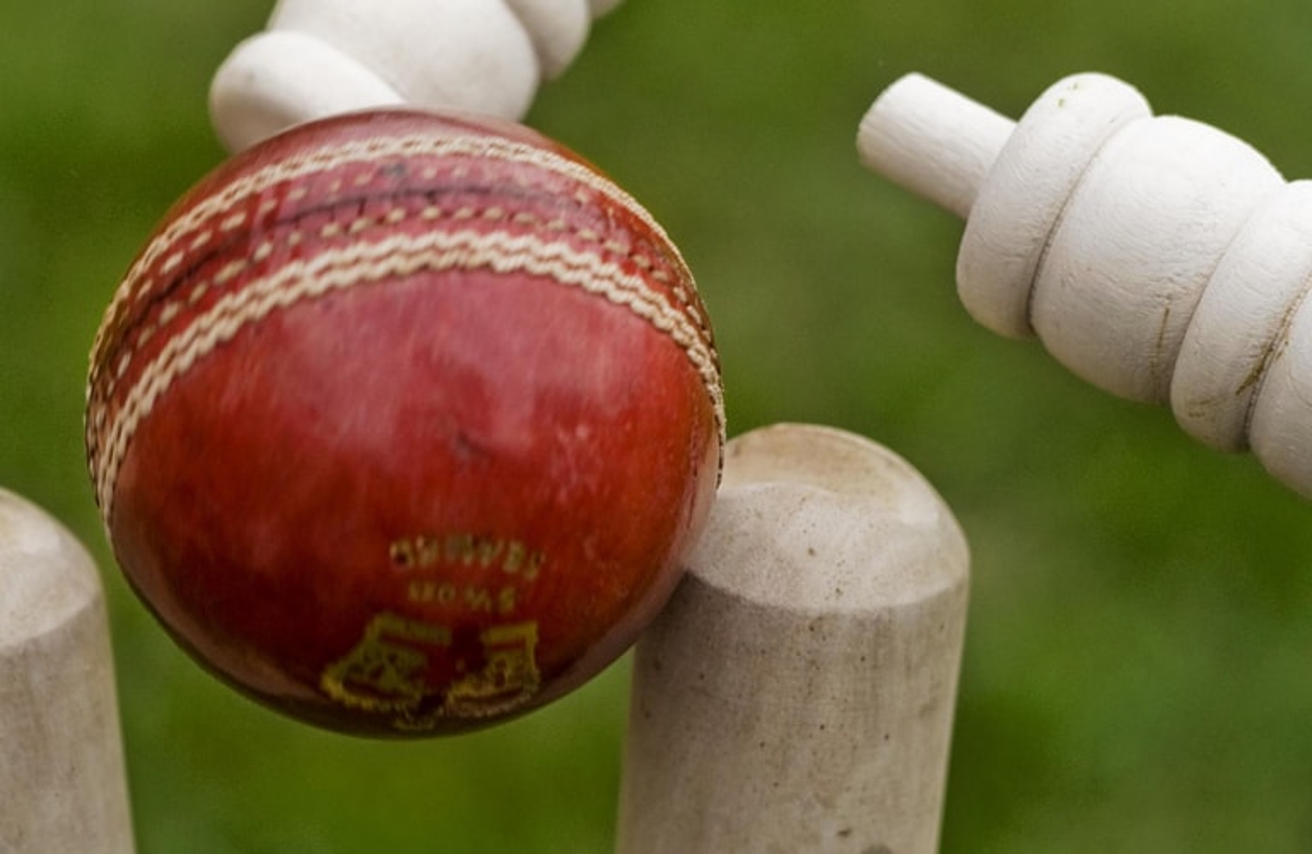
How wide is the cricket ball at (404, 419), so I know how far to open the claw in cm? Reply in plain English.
It measures about 7.2 cm.

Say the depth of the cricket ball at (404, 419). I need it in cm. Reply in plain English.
Roughly 27.7 cm.

